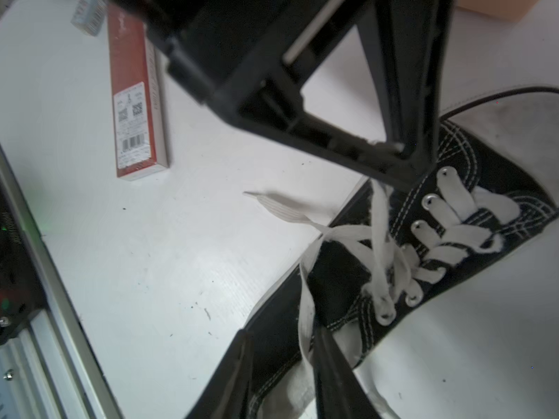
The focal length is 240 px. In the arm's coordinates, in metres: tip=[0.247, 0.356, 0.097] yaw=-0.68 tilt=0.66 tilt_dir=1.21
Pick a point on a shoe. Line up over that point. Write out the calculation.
Shoe: at (400, 246)
Going straight down, the gripper lands at: (300, 308)
Error right in the image ≈ 0.061 m
Error up in the image ≈ 0.037 m
Image right, in the arm's axes = (cos(yaw), sin(yaw)) = (cos(-0.68), sin(-0.68)) = (0.778, -0.629)
Image up, in the arm's axes = (-sin(yaw), cos(yaw)) = (0.629, 0.778)
Move = error right * image right + error up * image up = 0.061 * (0.778, -0.629) + 0.037 * (0.629, 0.778) = (0.071, -0.010) m
New position = tip + move = (0.247, 0.356) + (0.071, -0.010) = (0.318, 0.346) m
Length of the move = sqrt(0.071^2 + (-0.010)^2) = 0.072 m
Lined up already (within 0.02 m)? 0.072 >= 0.02, so no
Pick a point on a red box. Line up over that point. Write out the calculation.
Red box: at (137, 109)
Going straight down, the gripper lands at: (300, 308)
Error right in the image ≈ -0.158 m
Error up in the image ≈ 0.159 m
Image right, in the arm's axes = (cos(yaw), sin(yaw)) = (cos(-0.68), sin(-0.68)) = (0.778, -0.629)
Image up, in the arm's axes = (-sin(yaw), cos(yaw)) = (0.629, 0.778)
Move = error right * image right + error up * image up = -0.158 * (0.778, -0.629) + 0.159 * (0.629, 0.778) = (-0.023, 0.223) m
New position = tip + move = (0.247, 0.356) + (-0.023, 0.223) = (0.224, 0.579) m
Length of the move = sqrt((-0.023)^2 + 0.223^2) = 0.224 m
Lined up already (within 0.02 m)? 0.224 >= 0.02, so no
